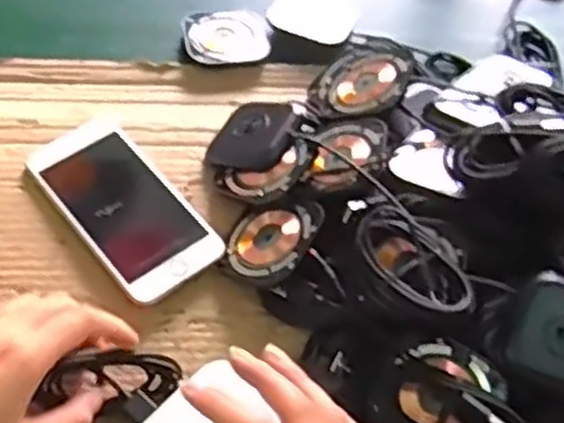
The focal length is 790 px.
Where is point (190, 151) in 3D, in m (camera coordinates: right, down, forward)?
(-0.061, -0.040, 0.525)

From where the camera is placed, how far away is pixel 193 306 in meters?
0.462

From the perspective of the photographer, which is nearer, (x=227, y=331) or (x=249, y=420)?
(x=249, y=420)

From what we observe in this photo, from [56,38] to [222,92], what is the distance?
0.608ft

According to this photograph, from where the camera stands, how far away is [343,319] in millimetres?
436

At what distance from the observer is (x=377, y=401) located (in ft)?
1.379

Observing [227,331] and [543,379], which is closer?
[543,379]

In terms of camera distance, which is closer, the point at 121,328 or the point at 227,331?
the point at 121,328

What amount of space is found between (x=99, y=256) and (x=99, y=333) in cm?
7.7

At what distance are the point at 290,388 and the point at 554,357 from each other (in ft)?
0.471

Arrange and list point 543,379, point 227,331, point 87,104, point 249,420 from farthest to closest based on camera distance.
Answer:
1. point 87,104
2. point 227,331
3. point 543,379
4. point 249,420

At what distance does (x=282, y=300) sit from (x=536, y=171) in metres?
0.163

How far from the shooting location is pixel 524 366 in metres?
0.413

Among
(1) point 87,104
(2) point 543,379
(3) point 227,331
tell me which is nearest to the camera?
(2) point 543,379

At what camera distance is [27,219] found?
484 mm

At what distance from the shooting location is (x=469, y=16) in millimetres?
859

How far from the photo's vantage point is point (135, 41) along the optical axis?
0.667 m

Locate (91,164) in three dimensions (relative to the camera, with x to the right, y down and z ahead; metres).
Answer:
(-0.123, -0.030, 0.502)

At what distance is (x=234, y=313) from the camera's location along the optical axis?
1.517 ft

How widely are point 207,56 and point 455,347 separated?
27.8 centimetres

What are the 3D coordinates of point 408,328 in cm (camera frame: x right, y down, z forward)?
(6.7, 6.3, 42.5)

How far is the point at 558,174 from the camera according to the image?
17.99 inches

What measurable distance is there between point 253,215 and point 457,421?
16.9 centimetres
